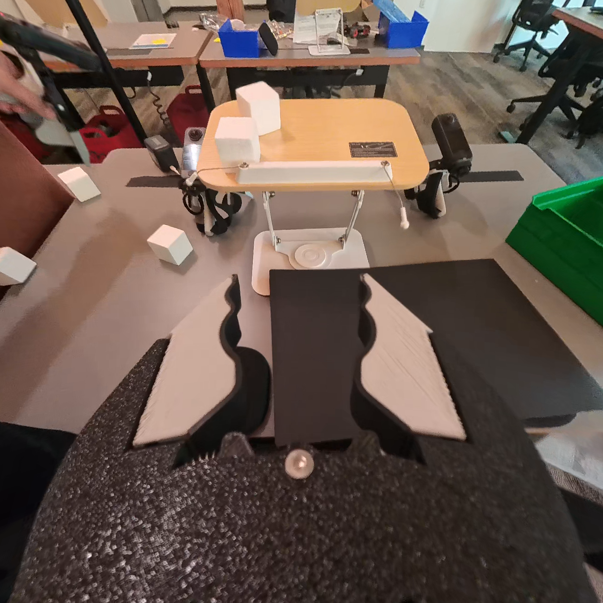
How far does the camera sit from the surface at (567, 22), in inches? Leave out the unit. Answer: 66
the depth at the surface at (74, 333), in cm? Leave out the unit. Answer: 42
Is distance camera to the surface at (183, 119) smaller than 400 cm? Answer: Yes
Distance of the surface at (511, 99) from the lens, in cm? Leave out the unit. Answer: 272
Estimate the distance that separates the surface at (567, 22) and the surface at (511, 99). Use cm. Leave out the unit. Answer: 122
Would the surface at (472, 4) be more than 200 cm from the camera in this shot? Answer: Yes
